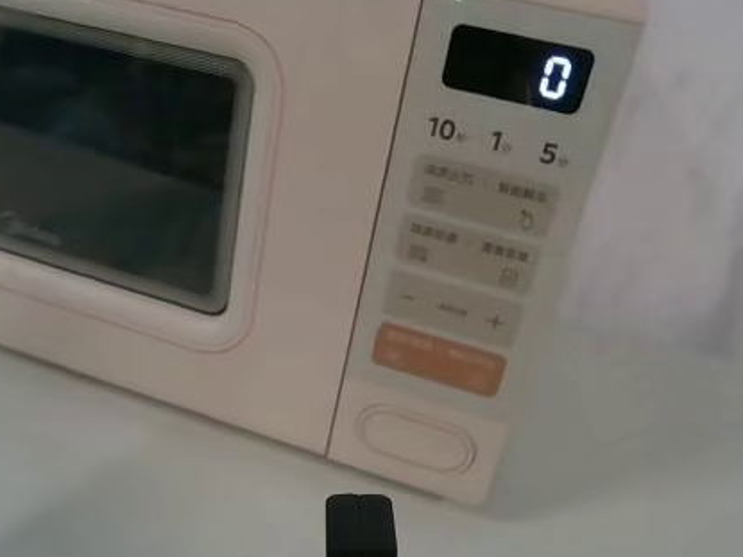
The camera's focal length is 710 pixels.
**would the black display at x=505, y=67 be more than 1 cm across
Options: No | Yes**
Yes

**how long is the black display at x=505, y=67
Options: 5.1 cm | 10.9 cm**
5.1 cm

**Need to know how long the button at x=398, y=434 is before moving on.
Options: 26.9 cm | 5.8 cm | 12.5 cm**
5.8 cm

